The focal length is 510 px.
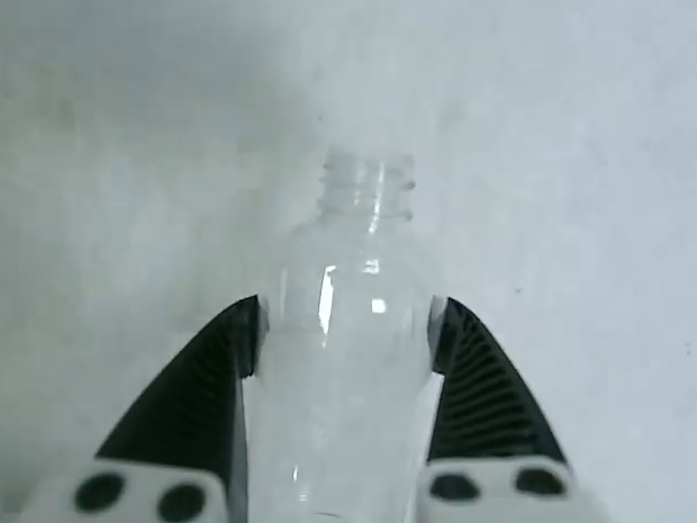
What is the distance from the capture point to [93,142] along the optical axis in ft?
0.606

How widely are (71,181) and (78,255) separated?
29mm

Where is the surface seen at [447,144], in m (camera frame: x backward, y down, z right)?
(-0.182, -0.042, 0.036)

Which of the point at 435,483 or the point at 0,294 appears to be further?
the point at 0,294

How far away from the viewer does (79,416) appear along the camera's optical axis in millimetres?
218

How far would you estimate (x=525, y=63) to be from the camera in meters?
0.174

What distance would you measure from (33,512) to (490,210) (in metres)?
0.163

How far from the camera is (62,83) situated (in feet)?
0.585

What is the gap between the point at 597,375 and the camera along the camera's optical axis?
210 millimetres

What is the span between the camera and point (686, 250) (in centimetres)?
19.3

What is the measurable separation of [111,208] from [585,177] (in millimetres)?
176

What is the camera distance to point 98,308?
0.669 ft

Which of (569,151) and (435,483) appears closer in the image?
(435,483)

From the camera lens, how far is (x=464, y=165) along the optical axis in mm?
185

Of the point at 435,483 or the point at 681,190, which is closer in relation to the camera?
the point at 435,483

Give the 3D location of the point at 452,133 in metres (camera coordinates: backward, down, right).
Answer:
(-0.181, -0.046, 0.037)

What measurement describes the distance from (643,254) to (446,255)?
75mm
